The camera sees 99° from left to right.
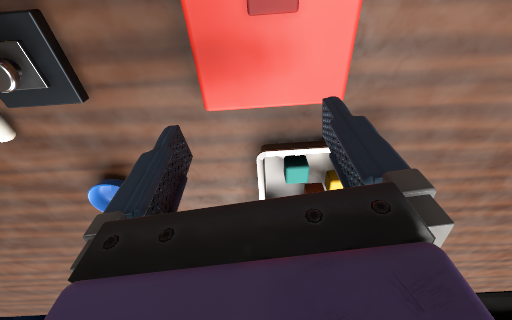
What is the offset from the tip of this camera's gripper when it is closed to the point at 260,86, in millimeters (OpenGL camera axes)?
(8, 67, -113)

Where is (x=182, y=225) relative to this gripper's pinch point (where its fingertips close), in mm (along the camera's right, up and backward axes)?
(-20, -41, 85)

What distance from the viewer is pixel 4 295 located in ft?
2.423

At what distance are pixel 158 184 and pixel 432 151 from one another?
473 mm

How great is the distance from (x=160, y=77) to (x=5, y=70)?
160mm

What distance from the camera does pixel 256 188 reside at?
17.73 inches

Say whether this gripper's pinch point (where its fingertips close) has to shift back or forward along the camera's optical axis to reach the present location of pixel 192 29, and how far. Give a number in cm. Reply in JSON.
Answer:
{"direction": "forward", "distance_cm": 7.4}

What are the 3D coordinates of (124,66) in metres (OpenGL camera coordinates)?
(-0.178, 0.126, -0.298)

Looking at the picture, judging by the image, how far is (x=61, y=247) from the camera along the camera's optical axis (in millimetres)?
567

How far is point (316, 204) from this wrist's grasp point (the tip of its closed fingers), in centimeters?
9.7

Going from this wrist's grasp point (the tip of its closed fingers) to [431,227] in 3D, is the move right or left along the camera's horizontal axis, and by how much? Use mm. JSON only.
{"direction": "right", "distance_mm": 53}

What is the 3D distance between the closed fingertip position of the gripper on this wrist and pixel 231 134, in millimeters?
221

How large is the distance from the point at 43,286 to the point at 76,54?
81.6cm

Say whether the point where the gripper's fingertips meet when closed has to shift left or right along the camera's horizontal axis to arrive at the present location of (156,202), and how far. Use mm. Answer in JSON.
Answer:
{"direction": "left", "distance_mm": 46}

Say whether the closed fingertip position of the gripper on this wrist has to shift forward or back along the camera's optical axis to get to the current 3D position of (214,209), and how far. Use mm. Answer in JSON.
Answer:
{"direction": "back", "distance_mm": 83}

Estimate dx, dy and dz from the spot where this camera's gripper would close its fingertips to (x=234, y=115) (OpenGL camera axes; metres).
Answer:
(-0.031, 0.049, -0.195)

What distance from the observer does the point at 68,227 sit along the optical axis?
0.516m

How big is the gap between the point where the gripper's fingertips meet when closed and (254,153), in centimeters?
24.3

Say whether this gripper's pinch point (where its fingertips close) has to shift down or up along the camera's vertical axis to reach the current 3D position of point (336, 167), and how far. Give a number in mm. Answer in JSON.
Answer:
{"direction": "down", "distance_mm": 25}

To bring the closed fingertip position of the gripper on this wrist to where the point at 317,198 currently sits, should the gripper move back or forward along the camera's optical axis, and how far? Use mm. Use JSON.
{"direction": "back", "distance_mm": 87}
